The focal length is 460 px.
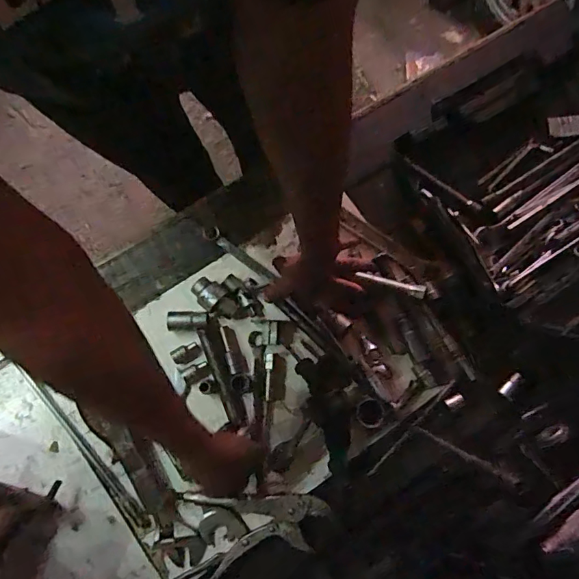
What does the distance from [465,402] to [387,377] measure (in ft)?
0.384

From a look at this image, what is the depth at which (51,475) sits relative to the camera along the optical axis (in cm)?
65.3

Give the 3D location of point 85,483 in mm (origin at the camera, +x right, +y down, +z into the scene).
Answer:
(-275, 268, 654)

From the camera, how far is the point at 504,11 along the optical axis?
1488 mm

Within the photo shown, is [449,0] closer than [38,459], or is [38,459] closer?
[38,459]

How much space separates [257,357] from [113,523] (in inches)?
11.60

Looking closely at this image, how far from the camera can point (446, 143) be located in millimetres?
725

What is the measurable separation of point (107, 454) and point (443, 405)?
481mm

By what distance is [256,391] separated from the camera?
2.181 ft

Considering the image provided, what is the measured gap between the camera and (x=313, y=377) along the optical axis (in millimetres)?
660

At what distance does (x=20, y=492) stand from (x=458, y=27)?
6.059 feet

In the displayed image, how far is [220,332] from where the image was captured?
678 mm

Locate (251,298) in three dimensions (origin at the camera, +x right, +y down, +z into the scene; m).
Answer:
(-0.052, 0.016, 0.690)

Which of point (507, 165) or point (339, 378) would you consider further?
point (507, 165)

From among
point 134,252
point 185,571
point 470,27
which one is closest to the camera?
point 185,571

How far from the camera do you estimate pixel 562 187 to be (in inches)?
27.26

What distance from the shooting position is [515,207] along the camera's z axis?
2.293 feet

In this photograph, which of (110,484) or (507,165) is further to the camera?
(507,165)

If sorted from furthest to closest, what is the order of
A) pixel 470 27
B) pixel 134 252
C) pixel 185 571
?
1. pixel 470 27
2. pixel 134 252
3. pixel 185 571

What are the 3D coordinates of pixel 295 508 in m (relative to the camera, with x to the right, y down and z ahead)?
(0.011, 0.298, 0.617)

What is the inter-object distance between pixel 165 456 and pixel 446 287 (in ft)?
1.526

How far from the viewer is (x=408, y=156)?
0.702 metres
